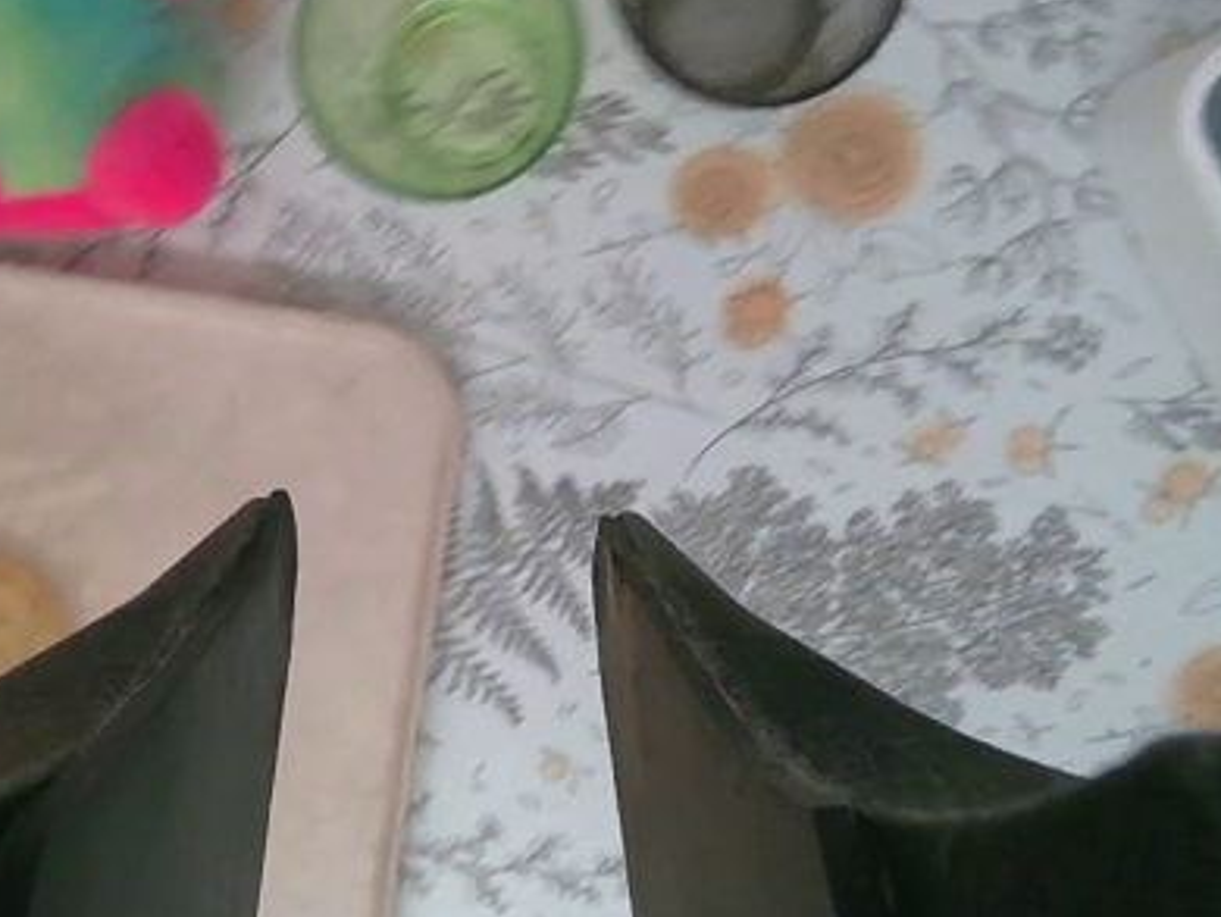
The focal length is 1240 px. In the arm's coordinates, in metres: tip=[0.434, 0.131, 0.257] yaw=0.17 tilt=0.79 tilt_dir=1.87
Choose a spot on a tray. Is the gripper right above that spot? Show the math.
Tray: at (327, 442)
Going straight down, the gripper lands at: (556, 368)
Gap right in the image ≈ -0.073 m
Gap up in the image ≈ -0.025 m
Image right, in the arm's axes = (cos(yaw), sin(yaw)) = (cos(0.17), sin(0.17)) = (0.986, 0.169)
Image up, in the arm's axes = (-sin(yaw), cos(yaw)) = (-0.169, 0.986)
Move = gap right * image right + gap up * image up = -0.073 * (0.986, 0.169) + (-0.025) * (-0.169, 0.986) = (-0.068, -0.037) m
Goal = tip + move = (0.434, 0.131) + (-0.068, -0.037) = (0.366, 0.094) m
Distance to move = sqrt((-0.068)^2 + (-0.037)^2) = 0.077 m
Lined up (within 0.02 m)? 0.077 >= 0.02, so no
